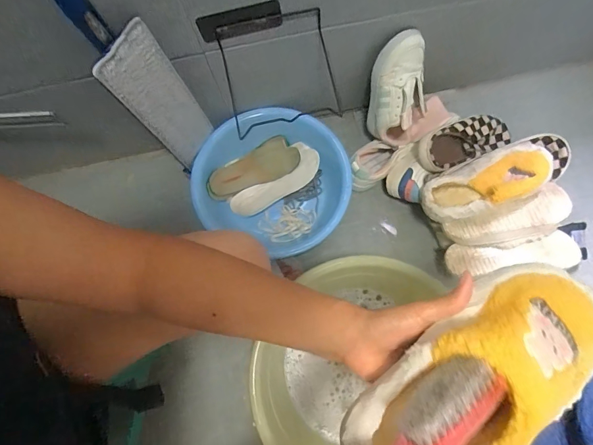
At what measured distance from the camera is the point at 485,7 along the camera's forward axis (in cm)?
69.9

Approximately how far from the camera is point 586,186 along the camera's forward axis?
0.825 meters

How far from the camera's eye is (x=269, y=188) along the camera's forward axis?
0.863 metres

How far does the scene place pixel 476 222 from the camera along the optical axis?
718 millimetres

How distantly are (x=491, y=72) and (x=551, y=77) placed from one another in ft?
0.459

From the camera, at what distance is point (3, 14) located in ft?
1.708

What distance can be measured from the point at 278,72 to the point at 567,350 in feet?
2.174

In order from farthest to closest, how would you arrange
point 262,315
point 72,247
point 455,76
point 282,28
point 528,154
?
point 455,76 > point 528,154 > point 282,28 > point 262,315 > point 72,247

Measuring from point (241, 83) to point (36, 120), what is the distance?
362 mm

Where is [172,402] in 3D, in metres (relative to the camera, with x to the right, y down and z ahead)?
(-0.244, 0.357, 0.755)

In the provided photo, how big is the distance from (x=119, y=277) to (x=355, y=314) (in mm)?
204

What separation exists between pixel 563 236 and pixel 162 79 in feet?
2.609

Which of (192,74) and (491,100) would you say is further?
(491,100)

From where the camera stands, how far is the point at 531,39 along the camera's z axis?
2.573 ft

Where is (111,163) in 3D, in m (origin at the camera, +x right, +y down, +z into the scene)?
(-0.428, -0.137, 0.883)

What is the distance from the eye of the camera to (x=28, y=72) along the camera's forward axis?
0.616 meters

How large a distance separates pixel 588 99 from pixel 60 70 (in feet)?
3.606

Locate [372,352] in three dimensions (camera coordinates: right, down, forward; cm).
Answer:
(6.8, 11.6, 33.5)

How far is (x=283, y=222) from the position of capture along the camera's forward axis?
2.775ft

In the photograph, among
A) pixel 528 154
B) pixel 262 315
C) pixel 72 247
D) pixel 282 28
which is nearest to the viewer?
pixel 72 247

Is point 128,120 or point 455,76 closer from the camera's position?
point 128,120

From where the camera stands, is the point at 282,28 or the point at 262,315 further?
the point at 282,28

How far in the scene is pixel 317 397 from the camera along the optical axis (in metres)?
0.749
